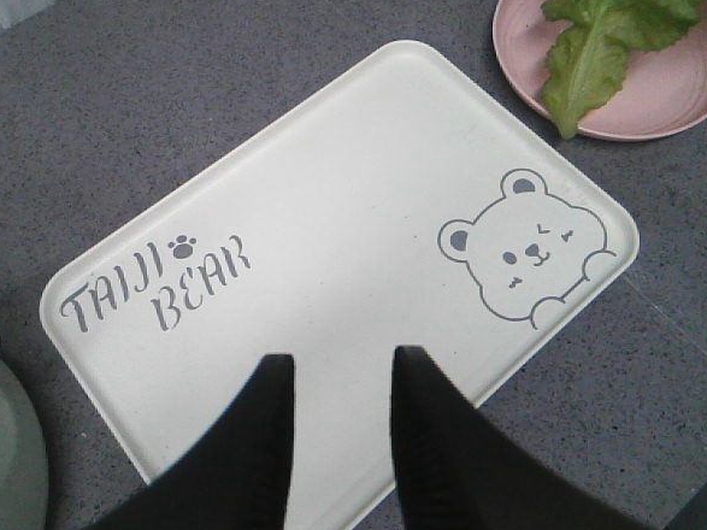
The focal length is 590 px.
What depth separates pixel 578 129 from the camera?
47.7 cm

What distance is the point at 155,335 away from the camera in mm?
429

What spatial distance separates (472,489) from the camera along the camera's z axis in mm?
72

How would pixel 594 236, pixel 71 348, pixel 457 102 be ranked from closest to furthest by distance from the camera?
1. pixel 71 348
2. pixel 594 236
3. pixel 457 102

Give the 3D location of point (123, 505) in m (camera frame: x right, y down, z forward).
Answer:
(-0.026, 0.027, 0.069)

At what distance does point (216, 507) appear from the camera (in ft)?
0.223

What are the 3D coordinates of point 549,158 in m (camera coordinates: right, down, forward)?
(0.155, -0.085, 0.475)

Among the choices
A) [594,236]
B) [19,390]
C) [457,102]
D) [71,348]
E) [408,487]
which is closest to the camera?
[408,487]

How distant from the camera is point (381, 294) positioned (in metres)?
0.440

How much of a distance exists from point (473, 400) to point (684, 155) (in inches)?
10.65

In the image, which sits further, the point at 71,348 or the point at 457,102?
the point at 457,102

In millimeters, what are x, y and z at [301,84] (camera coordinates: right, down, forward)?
(-45, -158, 518)

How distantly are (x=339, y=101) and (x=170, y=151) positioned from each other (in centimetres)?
14.7

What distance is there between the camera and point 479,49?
0.530 meters

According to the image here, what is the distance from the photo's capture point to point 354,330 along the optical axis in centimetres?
42.9

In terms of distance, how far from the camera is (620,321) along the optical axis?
437mm

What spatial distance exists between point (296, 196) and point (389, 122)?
10.3cm

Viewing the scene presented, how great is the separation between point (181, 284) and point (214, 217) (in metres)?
0.059

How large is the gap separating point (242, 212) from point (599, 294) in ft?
0.898

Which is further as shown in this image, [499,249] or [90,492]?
[499,249]

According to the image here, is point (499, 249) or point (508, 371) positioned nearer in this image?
point (508, 371)

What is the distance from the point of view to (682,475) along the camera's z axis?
399 mm

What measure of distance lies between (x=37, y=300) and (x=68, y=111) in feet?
0.568
